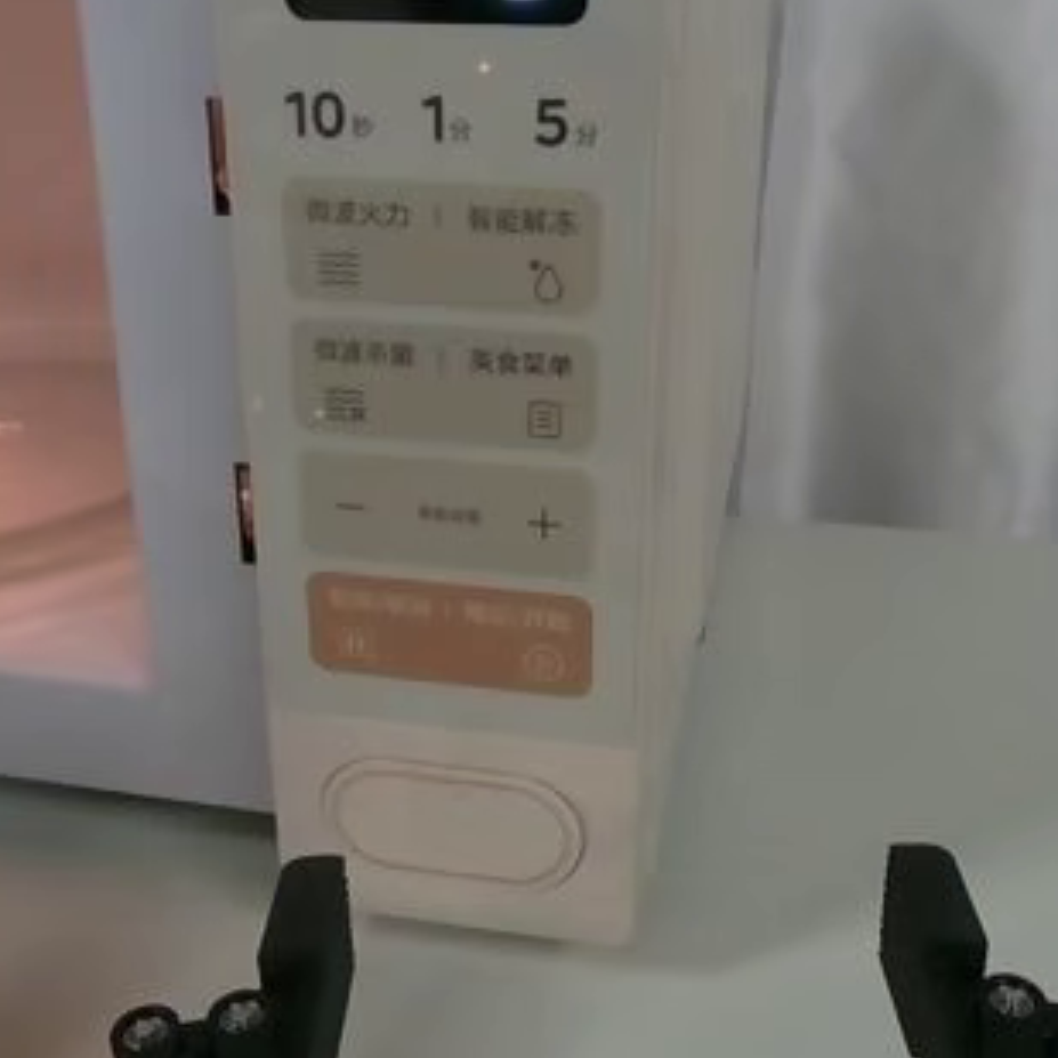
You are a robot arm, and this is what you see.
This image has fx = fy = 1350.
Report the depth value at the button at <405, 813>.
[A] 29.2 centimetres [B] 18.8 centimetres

[A]

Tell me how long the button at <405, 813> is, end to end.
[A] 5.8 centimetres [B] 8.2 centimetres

[A]

